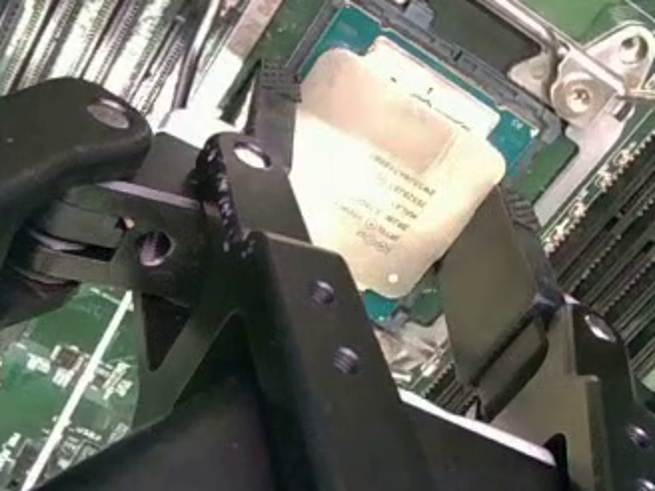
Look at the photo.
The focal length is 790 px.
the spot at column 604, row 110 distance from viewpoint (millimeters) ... 154
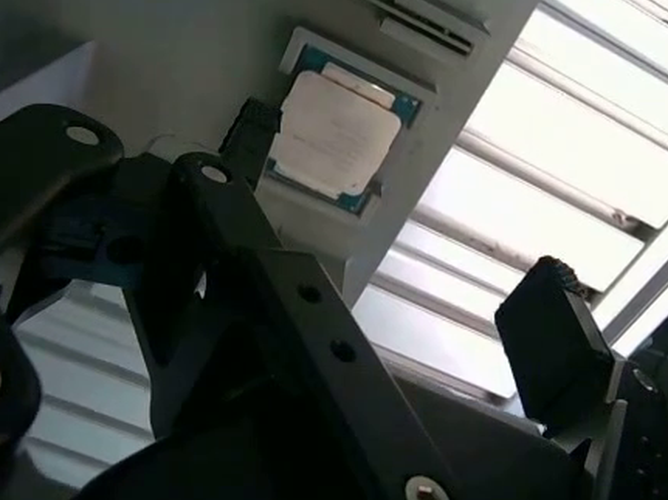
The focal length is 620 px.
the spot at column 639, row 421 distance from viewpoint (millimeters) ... 100
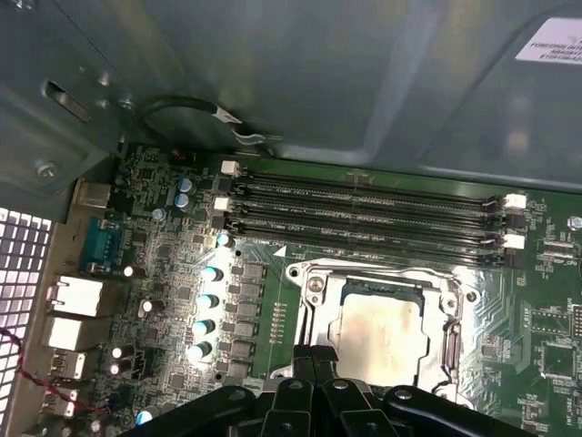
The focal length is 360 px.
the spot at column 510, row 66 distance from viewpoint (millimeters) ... 107
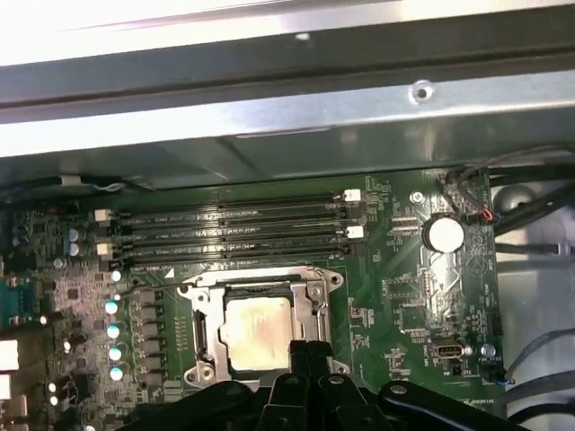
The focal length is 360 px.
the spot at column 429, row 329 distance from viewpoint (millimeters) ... 216
